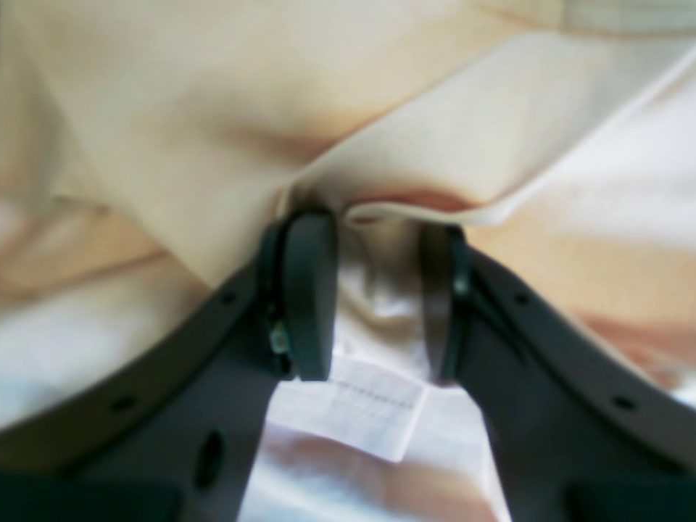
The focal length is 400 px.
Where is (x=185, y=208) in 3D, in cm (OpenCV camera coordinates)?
(-5.3, -1.7, 13.3)

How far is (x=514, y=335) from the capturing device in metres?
0.071

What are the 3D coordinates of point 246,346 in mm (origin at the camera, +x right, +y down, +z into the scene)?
(-21, 18, 83)

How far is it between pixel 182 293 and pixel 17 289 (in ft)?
0.193

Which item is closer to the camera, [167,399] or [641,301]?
[167,399]

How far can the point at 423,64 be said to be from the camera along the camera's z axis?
0.118m

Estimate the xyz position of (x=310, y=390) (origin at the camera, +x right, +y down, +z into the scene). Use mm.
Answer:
(-14, 48, 150)

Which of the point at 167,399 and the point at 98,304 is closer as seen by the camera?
the point at 167,399

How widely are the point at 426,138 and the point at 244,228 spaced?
6.5cm

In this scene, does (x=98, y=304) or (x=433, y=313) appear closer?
(x=433, y=313)

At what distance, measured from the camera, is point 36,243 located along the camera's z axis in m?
0.145

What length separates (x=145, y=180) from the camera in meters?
0.133

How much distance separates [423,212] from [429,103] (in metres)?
0.032

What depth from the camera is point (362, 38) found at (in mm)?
117

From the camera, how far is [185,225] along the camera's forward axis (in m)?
0.134

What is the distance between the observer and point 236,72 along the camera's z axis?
12.2cm

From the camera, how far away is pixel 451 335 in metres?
0.091

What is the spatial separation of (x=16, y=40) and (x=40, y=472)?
0.461ft

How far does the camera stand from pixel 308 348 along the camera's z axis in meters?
0.095

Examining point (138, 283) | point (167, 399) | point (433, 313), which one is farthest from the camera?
point (138, 283)

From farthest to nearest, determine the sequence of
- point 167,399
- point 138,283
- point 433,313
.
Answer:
1. point 138,283
2. point 433,313
3. point 167,399

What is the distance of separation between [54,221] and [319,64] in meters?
0.105

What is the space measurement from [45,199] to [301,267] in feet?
0.356
